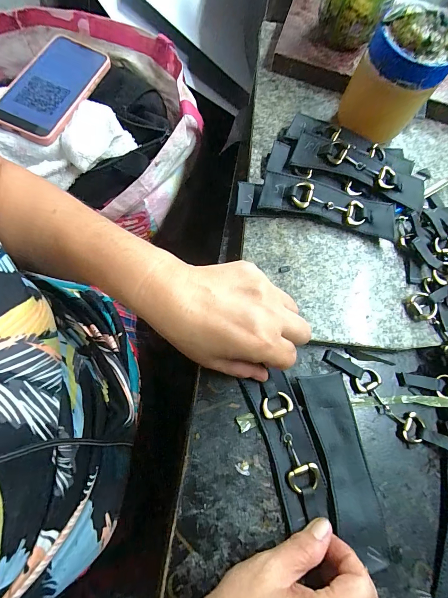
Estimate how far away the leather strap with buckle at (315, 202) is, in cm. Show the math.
Edges: (237, 190), (396, 218)
Actual size ≈ 15.5 cm
Size in the image = √((396 − 237)² + (218 − 190)²) = 161 px
Focal length ≈ 300 px
Depth = focal length × actual size / size in the image = 300 × 15.5 / 161 = 28.9 cm
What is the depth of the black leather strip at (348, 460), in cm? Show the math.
Edges: (320, 375), (372, 574)
Actual size ≈ 16.9 cm
Size in the image = √((372 − 320)² + (574 − 375)²) = 206 px
Depth = focal length × actual size / size in the image = 300 × 16.9 / 206 = 24.6 cm
